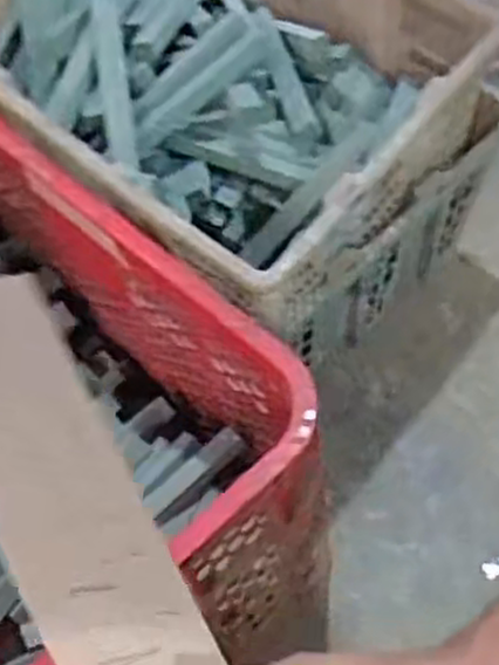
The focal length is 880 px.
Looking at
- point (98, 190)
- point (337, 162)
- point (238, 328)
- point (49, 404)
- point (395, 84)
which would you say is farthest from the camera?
point (395, 84)

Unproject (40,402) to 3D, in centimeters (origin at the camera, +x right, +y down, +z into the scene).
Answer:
(-8.7, 3.1, 38.4)

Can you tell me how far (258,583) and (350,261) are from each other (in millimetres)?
298

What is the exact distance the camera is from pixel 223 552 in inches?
25.21

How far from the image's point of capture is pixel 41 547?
346 mm

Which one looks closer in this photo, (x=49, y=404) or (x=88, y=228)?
(x=49, y=404)

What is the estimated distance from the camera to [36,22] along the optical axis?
944 mm

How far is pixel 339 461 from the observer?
927mm

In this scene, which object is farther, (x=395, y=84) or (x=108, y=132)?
(x=395, y=84)

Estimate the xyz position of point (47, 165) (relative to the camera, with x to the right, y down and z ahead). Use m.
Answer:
(-0.159, -0.129, 0.767)

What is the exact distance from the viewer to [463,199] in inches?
36.82

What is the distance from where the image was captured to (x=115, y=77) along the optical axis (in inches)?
33.54

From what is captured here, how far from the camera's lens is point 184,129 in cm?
86.4

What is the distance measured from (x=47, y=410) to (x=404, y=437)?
58.8 centimetres

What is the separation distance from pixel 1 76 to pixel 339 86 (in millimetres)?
318

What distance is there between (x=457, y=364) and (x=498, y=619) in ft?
2.044

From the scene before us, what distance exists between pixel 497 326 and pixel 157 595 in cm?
72.1

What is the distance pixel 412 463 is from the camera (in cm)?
89.6

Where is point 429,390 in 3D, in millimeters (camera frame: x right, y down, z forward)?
(200, 65, 962)

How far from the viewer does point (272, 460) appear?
593 mm

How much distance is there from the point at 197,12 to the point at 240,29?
14.6 centimetres

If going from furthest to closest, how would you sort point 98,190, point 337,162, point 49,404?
point 337,162 > point 98,190 > point 49,404
